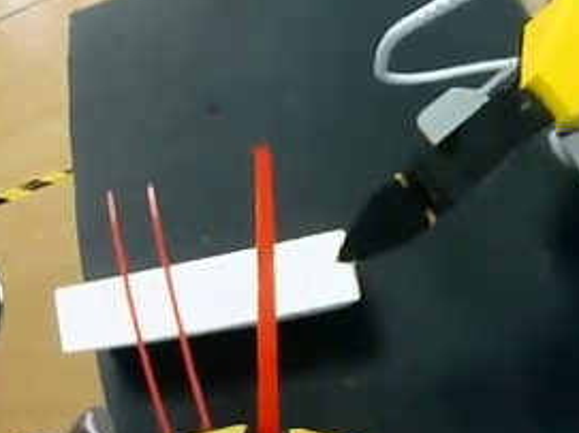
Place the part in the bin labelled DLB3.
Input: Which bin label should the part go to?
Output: DLB3
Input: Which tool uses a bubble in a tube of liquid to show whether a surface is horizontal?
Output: A spirit level
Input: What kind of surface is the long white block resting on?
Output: A dark mat or tabletop
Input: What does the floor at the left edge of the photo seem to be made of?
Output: It seems to be made of wood or a wood-look material.
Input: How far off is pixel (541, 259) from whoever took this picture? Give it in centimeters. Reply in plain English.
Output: The image puts pixel (541, 259) at a depth of 48.3 cm.
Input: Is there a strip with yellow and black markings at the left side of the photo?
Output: Yes, a yellow and black striped strip is visible at the left.
